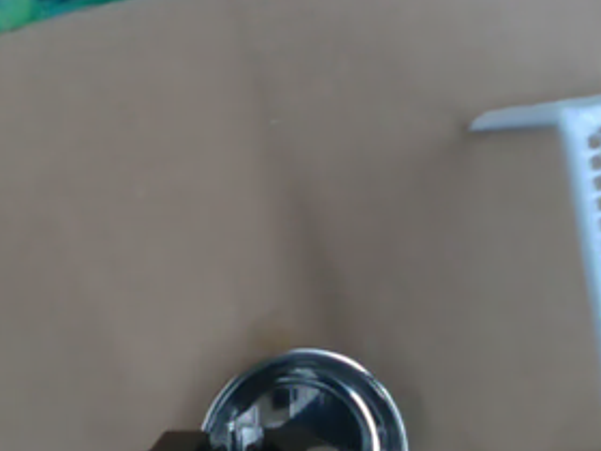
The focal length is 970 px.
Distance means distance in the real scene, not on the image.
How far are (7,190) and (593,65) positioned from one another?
0.567ft

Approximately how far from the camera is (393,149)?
280 millimetres

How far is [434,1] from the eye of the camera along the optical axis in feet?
0.920

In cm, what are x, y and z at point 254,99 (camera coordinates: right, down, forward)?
(-1.3, -3.5, 27.2)

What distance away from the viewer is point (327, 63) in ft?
0.904

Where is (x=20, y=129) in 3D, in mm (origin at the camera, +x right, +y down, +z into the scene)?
(-77, -26, 261)

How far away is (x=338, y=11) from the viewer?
27.5 cm

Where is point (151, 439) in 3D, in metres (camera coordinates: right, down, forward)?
(-0.042, 0.059, 0.271)

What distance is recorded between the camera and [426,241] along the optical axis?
0.929ft

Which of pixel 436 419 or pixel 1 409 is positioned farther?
pixel 436 419

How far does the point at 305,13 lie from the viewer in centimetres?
27.3

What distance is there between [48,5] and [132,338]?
3.76 inches

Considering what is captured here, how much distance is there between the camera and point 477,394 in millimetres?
288

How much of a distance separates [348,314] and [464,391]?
0.136 feet

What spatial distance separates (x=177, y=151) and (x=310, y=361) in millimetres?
70

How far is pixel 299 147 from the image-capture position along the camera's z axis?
27.5 centimetres

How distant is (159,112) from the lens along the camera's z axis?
26.7 cm

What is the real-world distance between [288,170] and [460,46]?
6.2cm

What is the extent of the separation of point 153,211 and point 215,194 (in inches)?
0.71

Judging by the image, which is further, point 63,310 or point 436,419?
point 436,419
